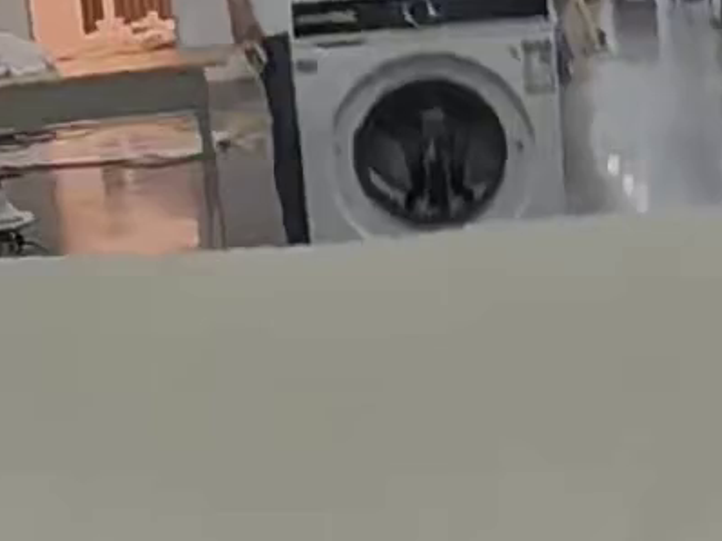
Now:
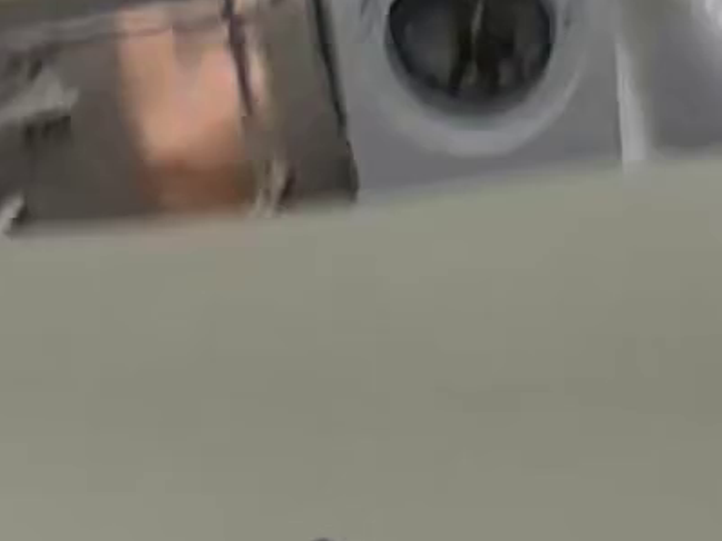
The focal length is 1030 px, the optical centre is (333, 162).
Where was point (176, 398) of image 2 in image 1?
[227, 357]
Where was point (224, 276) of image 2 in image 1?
[249, 287]
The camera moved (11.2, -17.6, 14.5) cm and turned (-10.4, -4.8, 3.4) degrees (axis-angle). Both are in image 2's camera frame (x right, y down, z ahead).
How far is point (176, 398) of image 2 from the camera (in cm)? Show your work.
Same point in image 1: (227, 357)
Lens distortion: small
Corrected for the turn = (227, 357) rotated by (10.4, 4.8, -3.4) degrees = (321, 171)
Parallax in y = 171 − 398 = -227 px
Pixels from centre = 171 − 162 = 9 px
Depth = (focal length × move down − pixels from centre × move ahead) ÷ parallax = (1030 × (-17.6) − 9 × 14.5) ÷ (-227) = (-18128 − 130.5) ÷ (-227) = -18258.5 ÷ (-227) = 80.4 cm
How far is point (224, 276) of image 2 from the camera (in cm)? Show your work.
Same point in image 1: (249, 287)
Lens distortion: small
Corrected for the turn = (249, 287) rotated by (10.4, 4.8, -3.4) degrees = (338, 101)
Parallax in y = 101 − 276 = -175 px
Pixels from centre = 101 − 162 = -61 px
Depth = (focal length × move down − pixels from centre × move ahead) ÷ parallax = (1030 × (-17.6) − (-61) × 14.5) ÷ (-175) = (-18128 − (-884.5)) ÷ (-175) = -17243.5 ÷ (-175) = 98.5 cm
